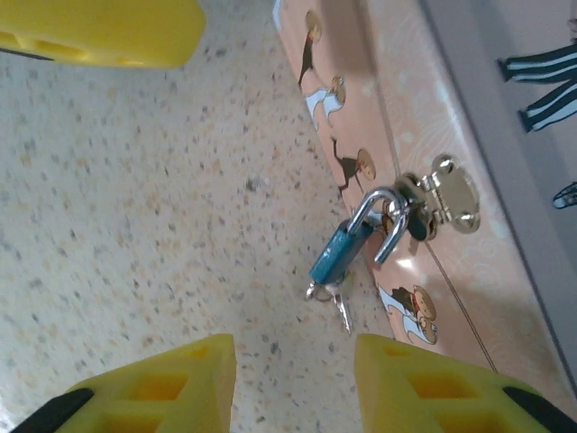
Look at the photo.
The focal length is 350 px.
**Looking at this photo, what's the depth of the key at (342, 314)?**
Approx. 162 millimeters.

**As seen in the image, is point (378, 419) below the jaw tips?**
Yes.

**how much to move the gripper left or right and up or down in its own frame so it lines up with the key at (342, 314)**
Right by 22 millimeters, down by 38 millimeters.

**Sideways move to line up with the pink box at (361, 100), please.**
Right by 24 millimeters.

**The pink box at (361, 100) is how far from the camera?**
Approx. 126 millimeters.

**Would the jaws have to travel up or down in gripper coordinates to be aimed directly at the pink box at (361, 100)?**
Up.

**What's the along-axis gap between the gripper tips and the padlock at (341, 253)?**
Approx. 46 millimeters.

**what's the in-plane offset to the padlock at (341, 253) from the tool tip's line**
Right by 18 millimeters, up by 2 millimeters.

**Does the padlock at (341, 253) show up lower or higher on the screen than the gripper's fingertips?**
Higher.

